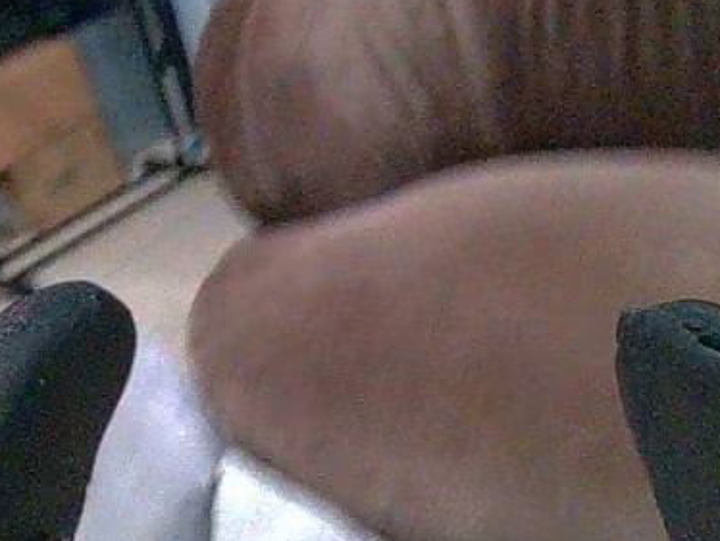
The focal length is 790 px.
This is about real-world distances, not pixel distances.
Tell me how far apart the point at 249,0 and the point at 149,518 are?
0.52 metres

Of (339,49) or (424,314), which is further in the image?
(339,49)

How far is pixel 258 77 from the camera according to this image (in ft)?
2.61

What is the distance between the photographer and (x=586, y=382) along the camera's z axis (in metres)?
0.51

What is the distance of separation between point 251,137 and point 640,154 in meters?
0.40

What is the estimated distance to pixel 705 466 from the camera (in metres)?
0.09

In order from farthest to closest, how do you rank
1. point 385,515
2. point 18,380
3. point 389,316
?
point 389,316 > point 385,515 > point 18,380

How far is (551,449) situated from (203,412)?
303 mm

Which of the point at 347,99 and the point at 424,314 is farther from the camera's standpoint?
the point at 347,99

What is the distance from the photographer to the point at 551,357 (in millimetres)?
528

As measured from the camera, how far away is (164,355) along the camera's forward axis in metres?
0.74

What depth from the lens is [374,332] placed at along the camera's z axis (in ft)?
1.95

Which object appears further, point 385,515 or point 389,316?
point 389,316

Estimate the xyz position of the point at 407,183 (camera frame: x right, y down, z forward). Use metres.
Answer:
(0.053, -0.098, 0.896)

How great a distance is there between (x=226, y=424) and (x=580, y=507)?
29.1 cm

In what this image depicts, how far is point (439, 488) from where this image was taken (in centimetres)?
49.5

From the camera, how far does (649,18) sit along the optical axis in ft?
2.56

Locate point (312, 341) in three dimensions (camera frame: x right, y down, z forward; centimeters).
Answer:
(-3.7, 5.6, 61.4)

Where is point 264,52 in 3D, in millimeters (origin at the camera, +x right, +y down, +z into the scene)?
(-97, -222, 798)

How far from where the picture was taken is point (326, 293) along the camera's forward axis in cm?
65.7

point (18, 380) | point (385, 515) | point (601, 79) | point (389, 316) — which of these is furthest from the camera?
point (601, 79)

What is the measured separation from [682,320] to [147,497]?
1.866ft

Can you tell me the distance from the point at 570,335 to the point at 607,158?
1.221 ft
